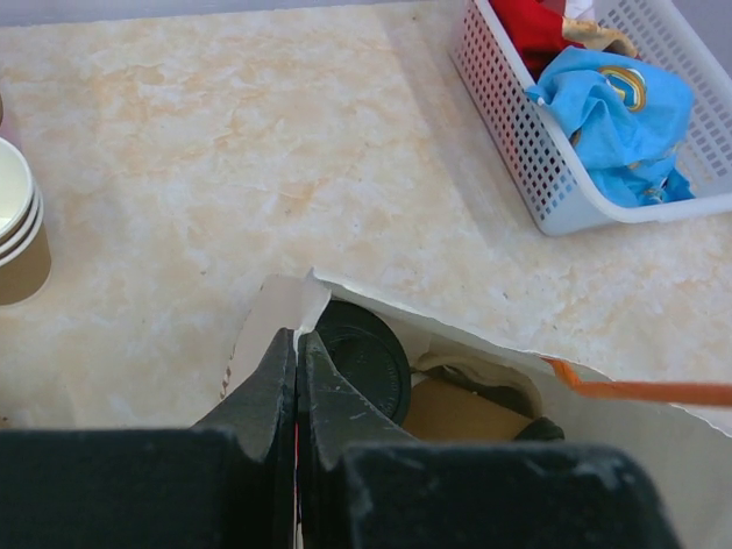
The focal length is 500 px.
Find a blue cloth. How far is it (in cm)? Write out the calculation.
Pixel: (620, 101)
Edges: (581, 159), (683, 82)
Span in pixels = sqrt((683 - 581)**2 + (159 - 82)**2) = 128 px
Physical span ~ 10.8 cm
Distance = focal length * physical span / span in pixels = 500 * 10.8 / 128 = 42.2 cm
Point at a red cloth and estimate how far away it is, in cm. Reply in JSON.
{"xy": [534, 43], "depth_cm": 48.3}
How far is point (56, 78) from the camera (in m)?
0.48
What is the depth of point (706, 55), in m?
0.54
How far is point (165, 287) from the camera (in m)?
0.41
